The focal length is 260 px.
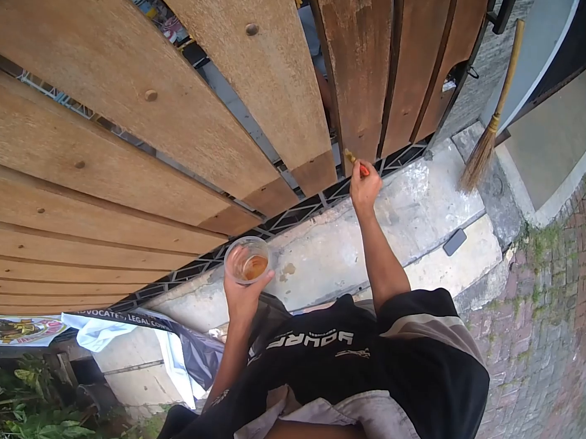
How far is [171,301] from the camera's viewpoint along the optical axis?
1486mm

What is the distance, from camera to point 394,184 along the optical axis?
1.33 meters

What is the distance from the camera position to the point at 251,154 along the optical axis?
54.7 cm

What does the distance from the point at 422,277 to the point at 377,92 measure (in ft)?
3.60

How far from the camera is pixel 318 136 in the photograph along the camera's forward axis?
604 mm

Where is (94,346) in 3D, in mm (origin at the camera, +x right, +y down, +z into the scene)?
(-1303, 863, 1173)

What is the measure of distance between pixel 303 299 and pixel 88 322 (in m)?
1.28

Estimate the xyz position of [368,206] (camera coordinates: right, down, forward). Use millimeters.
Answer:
(174, -29, 570)

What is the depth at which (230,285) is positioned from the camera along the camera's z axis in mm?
456

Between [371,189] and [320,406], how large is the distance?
494mm

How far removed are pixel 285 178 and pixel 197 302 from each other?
1.06 m

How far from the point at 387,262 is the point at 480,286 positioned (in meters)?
1.27

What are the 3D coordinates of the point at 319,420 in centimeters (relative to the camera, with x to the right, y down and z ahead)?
(2.5, 16.3, 16.1)

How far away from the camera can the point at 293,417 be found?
0.561 ft

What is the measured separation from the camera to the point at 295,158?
652mm

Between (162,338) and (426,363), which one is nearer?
(426,363)

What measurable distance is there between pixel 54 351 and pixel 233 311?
314.4 centimetres

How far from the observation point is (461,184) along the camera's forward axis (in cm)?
125.1

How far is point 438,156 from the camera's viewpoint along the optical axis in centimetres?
128.3
